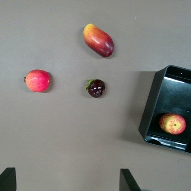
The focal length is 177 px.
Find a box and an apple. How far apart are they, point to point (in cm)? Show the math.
Box: pixel (150, 114), depth ≈ 53.7 cm
Apple: pixel (172, 123), depth ≈ 56.1 cm
Offset in the image plane ≈ 8.6 cm
Depth offset = 56.1 - 53.7 = 2.4 cm
Total distance = √(offset in the image plane² + depth offset²) = √(8.6² + 2.4²) = 8.9 cm
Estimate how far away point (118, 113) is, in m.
0.63
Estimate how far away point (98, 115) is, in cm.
63.6
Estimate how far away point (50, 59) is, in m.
0.62
